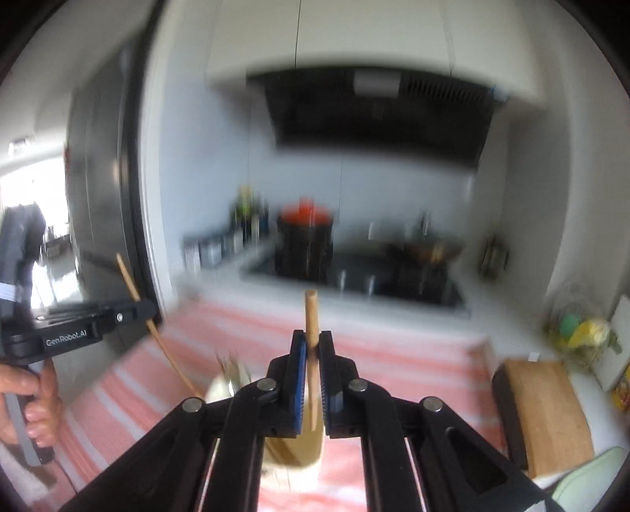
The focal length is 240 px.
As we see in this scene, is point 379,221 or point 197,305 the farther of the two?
point 379,221

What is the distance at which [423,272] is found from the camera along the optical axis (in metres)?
0.73

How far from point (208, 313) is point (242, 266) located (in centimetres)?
24.6

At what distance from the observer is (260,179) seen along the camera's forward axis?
113.9 cm

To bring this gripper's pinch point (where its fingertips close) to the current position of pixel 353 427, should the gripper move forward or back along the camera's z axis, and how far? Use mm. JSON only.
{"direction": "back", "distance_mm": 62}

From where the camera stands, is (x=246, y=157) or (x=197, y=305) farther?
(x=246, y=157)

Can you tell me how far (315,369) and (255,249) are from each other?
0.95 m

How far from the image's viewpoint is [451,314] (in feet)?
2.02

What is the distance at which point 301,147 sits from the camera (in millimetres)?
954

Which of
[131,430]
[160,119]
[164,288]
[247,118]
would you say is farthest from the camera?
[247,118]

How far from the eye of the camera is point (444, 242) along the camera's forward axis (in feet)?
2.24

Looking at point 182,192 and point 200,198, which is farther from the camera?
point 200,198

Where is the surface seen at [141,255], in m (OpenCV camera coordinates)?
(-0.594, -0.059, 0.696)

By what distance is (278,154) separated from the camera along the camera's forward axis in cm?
106.9

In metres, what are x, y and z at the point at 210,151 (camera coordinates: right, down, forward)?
(-0.406, -0.487, 0.833)

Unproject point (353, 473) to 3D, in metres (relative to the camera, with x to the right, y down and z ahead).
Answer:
(0.067, 0.314, 0.275)

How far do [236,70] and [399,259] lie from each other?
0.89 metres

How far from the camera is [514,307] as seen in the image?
634 millimetres

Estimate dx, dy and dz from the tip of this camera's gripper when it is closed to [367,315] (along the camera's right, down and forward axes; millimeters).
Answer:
(145, 76, 482)

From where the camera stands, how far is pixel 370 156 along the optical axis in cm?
95.8

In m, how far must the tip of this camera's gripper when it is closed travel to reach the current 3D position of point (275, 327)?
0.52

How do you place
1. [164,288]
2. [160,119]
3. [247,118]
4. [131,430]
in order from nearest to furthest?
[131,430], [160,119], [164,288], [247,118]

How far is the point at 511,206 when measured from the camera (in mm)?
734

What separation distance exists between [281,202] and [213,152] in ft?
1.39

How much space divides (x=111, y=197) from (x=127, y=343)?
82.2 centimetres

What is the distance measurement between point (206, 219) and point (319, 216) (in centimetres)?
46.8

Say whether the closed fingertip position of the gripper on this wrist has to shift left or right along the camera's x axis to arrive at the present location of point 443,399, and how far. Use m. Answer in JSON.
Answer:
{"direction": "right", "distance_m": 0.279}
